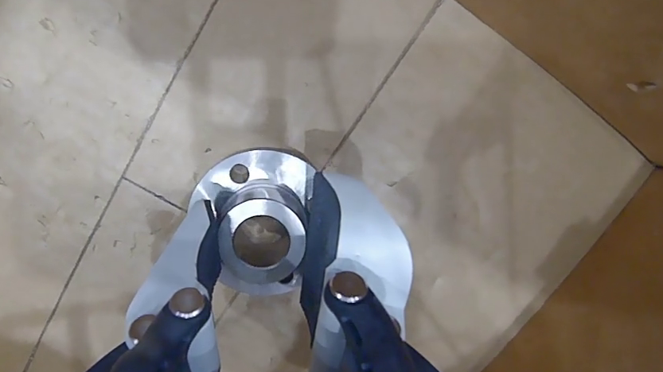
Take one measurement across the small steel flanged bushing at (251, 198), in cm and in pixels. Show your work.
True size ≈ 4.9 cm
Opposite edges: (238, 290), (259, 147)
Size in pixels = √((259 - 238)² + (290 - 147)²) = 145 px
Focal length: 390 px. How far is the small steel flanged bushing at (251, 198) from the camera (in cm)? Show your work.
Depth = focal length · true size / size in pixels = 390 · 4.9 / 145 = 13.2 cm
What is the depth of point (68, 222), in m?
0.149
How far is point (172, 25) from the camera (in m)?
0.132
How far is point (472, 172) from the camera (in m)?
0.147
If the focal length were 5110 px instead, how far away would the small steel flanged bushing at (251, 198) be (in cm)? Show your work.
Depth = focal length · true size / size in pixels = 5110 · 4.9 / 145 = 172.7 cm
